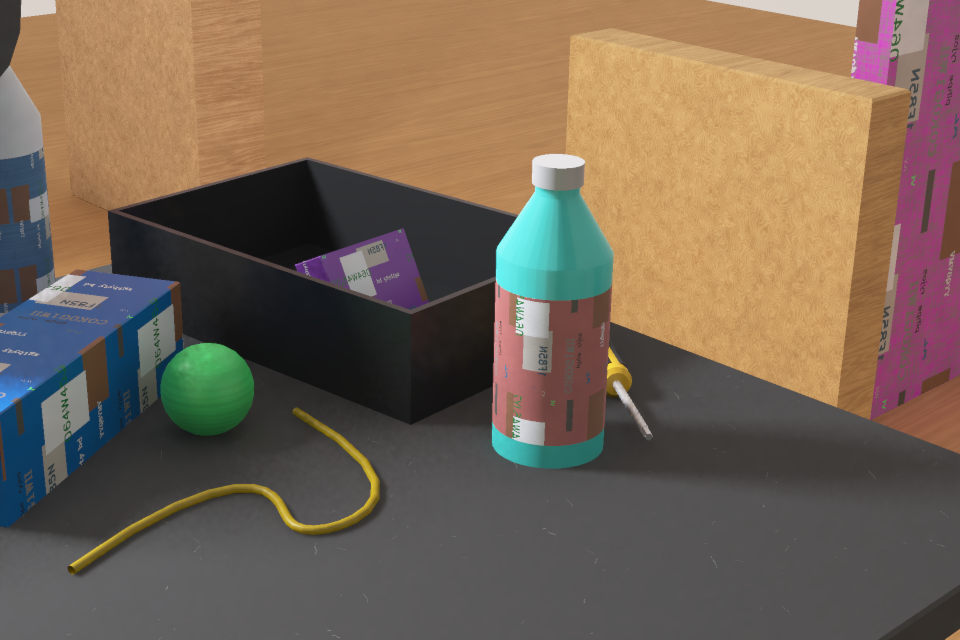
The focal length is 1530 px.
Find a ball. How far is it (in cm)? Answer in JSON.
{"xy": [207, 389], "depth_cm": 91.2}
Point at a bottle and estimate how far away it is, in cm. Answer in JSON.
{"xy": [552, 324], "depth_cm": 87.8}
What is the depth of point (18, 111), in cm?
105.0
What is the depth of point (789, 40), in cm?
560.1
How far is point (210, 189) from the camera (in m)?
1.178
